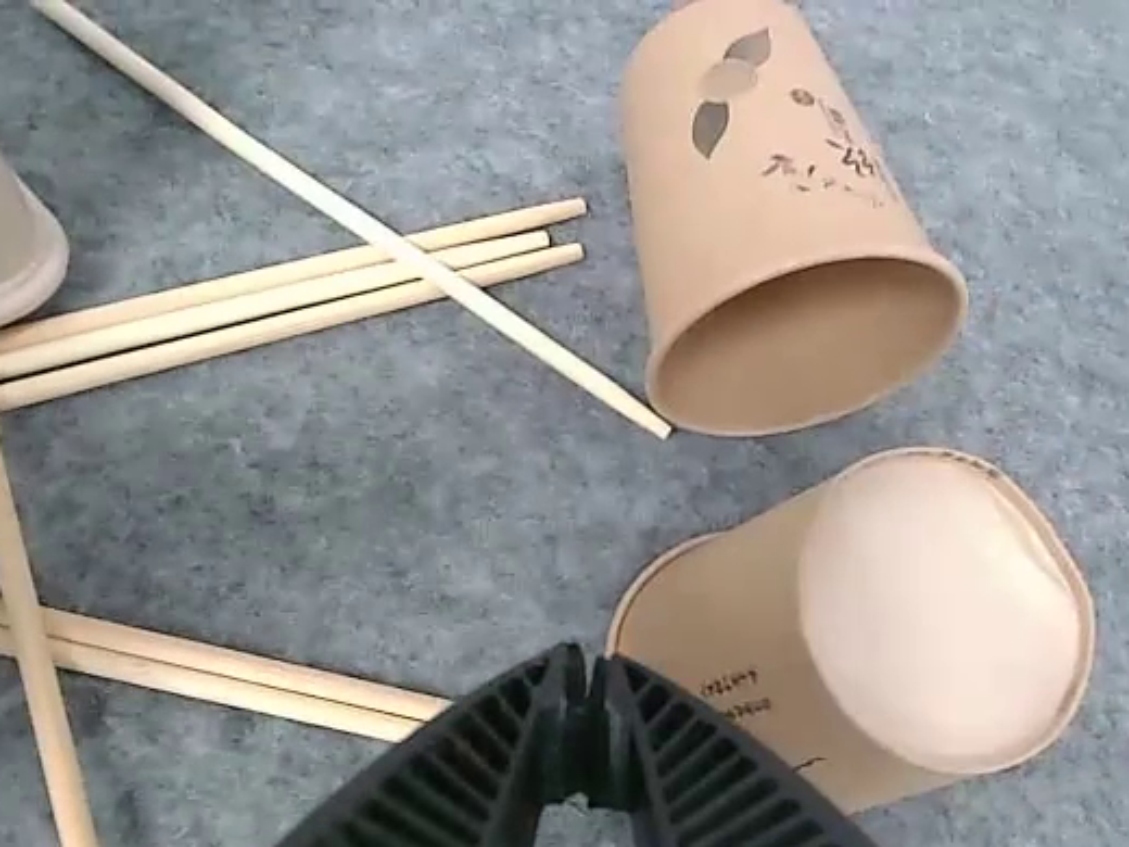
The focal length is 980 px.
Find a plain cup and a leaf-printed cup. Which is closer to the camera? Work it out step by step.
Plain cup: pixel (884, 654), depth ≈ 15.2 cm
Leaf-printed cup: pixel (787, 218), depth ≈ 20.0 cm
Compare the depths: 15.2 < 20.0
Closer to the camera: plain cup
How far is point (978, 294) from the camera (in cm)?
28.9
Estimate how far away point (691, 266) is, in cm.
20.8
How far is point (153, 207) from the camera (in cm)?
23.8
